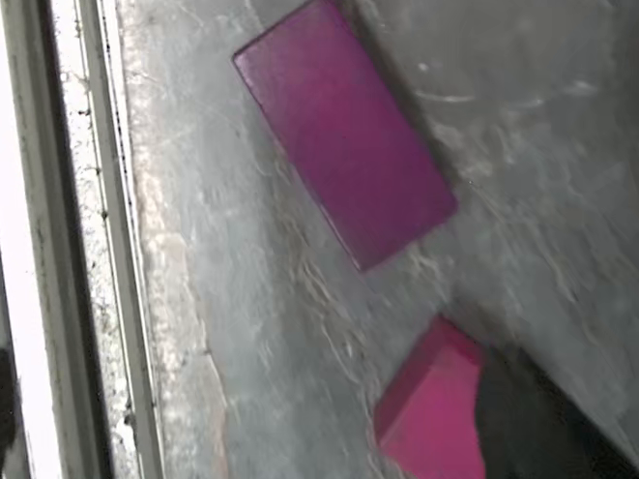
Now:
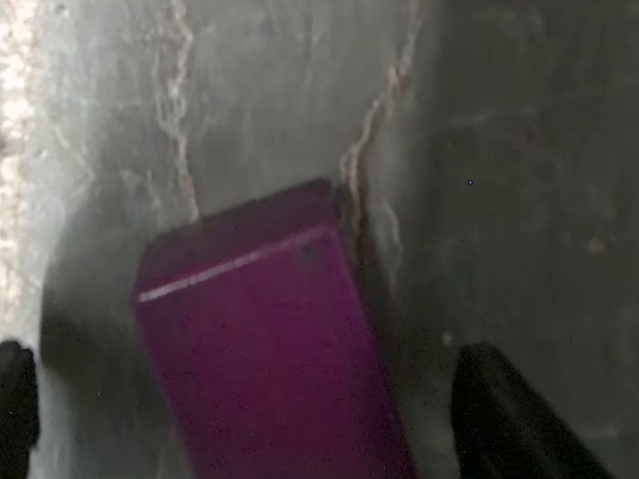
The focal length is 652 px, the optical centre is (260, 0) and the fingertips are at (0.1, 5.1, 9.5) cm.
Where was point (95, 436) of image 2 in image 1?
[234, 179]
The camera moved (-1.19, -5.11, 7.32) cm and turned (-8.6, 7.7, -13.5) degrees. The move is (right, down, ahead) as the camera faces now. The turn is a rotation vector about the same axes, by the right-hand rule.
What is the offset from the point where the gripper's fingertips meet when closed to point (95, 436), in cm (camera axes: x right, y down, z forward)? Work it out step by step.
Match in image 1: (234, 179)
Lens distortion: small
Corrected for the turn = (234, 179) rotated by (8.6, -7.7, 13.5) degrees = (118, 59)
Disparity in y = 59 - 436 = -377 px
Pixels from centre = 59 - 0 = 59 px
Depth = (focal length * move down - pixels from centre * move ahead) / disparity = (652 * (-5.11) - 59 * 7.32) / (-377) = (-3331.72 - 431.88) / (-377) = -3763.6 / (-377) = 10.0 cm
Right of the camera ≈ -2.5 cm
Down from the camera ≈ 6.2 cm
From the fingertips = (right, down, depth) - fingertips = (-2.5, 6.2, 10.0) - (0.1, 5.1, 9.5) = (-2.6, 1.1, 0.5) cm
Between the fingers? maybe
